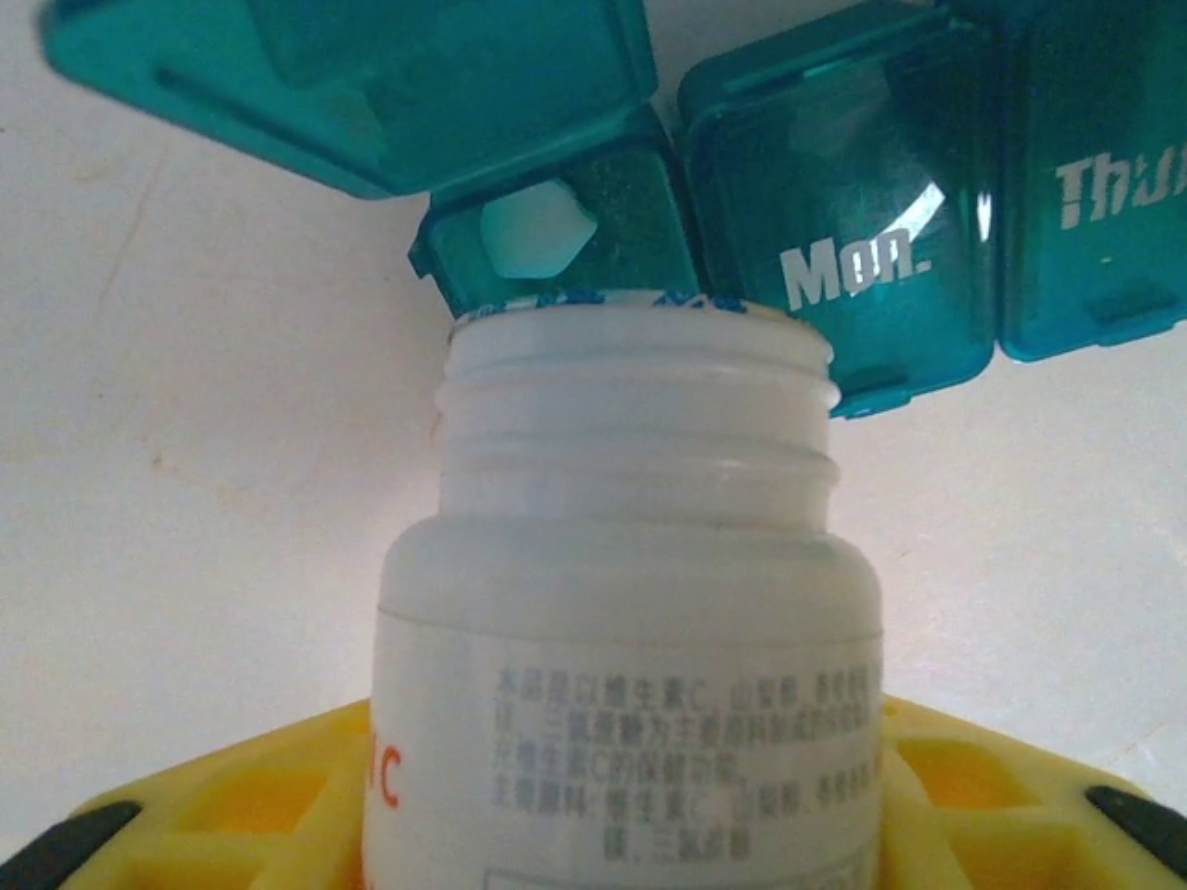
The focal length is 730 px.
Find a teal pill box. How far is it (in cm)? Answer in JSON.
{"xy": [891, 206], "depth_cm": 7.8}
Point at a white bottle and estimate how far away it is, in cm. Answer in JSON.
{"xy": [631, 559], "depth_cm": 5.4}
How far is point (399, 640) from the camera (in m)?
0.061
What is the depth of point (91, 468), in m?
0.118
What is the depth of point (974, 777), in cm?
6.9
